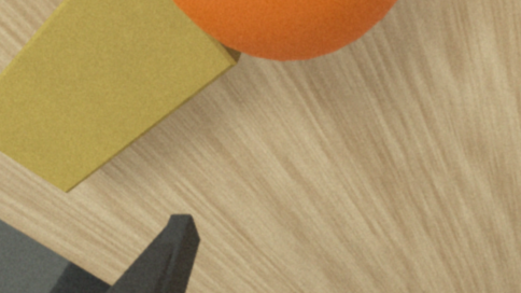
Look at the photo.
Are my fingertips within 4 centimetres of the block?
No.
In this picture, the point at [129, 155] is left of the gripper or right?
Left.
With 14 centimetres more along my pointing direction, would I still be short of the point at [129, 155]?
No.
